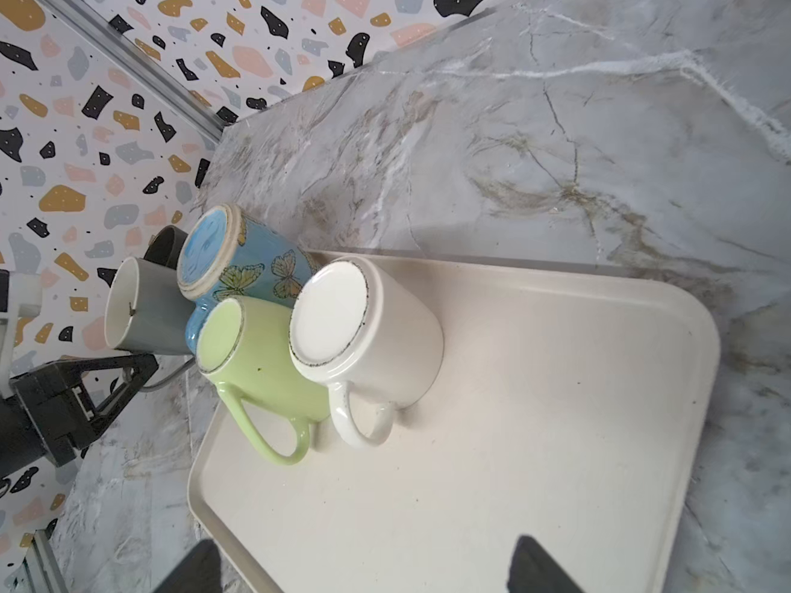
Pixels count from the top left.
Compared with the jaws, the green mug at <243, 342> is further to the left in the image.
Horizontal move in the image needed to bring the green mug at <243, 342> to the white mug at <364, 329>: right.
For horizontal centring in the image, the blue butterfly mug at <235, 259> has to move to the right.
